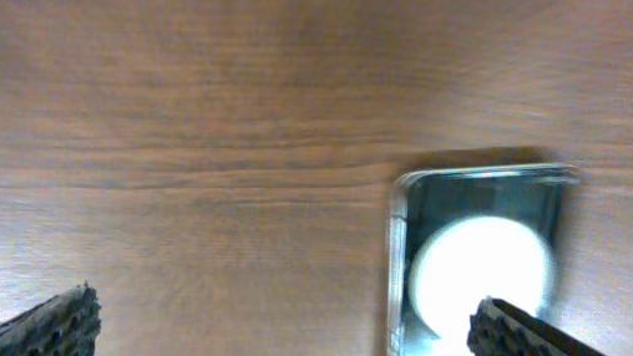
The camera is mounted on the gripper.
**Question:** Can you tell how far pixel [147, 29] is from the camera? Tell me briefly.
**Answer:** The distance from the camera to pixel [147, 29] is 13.0 cm.

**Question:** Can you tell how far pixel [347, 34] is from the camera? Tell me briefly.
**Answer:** The distance from the camera to pixel [347, 34] is 14.0 cm.

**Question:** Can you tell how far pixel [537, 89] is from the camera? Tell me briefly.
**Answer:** The distance from the camera to pixel [537, 89] is 15.7 cm.

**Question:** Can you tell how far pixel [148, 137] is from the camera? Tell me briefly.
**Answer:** The distance from the camera to pixel [148, 137] is 13.9 cm.

